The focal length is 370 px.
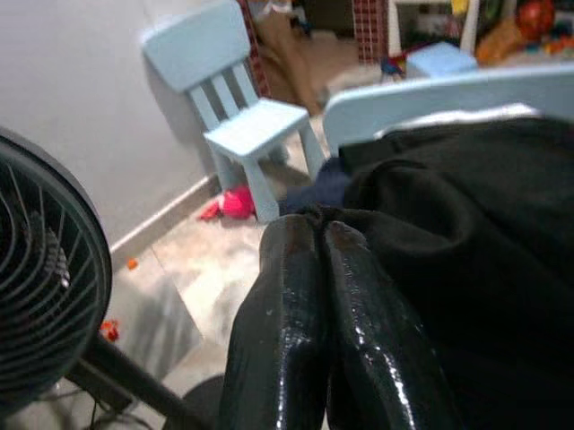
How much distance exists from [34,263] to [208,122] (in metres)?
1.051

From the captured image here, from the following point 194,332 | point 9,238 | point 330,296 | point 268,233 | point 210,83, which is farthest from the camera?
point 210,83

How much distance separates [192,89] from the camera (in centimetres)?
121.4

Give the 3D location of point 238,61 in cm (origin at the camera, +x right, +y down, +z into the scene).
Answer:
(-18.1, -53.9, 128.1)

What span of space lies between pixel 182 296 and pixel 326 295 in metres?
1.153

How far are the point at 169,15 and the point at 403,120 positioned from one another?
976mm

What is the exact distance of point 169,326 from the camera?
1066 mm

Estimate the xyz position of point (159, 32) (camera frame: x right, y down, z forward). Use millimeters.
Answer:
(-391, -545, 1087)

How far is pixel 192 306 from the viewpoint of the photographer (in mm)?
1100

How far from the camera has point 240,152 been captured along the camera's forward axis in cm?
112.8

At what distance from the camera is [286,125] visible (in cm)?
118.7

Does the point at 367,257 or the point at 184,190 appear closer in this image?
the point at 367,257

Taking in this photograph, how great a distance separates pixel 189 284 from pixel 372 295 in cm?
117.6

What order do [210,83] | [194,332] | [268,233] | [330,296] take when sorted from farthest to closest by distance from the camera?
[210,83] → [194,332] → [268,233] → [330,296]

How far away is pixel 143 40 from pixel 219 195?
0.609 meters

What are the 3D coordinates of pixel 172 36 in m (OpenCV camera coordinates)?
(-0.359, -0.547, 1.114)

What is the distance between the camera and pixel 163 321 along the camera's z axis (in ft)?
3.554

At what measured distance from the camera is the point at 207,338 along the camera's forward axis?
3.317 feet

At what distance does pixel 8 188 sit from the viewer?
27.0 centimetres

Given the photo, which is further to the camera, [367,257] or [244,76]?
[244,76]

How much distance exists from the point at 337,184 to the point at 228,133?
3.107ft

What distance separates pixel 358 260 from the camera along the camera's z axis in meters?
0.070

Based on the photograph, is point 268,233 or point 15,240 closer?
point 268,233
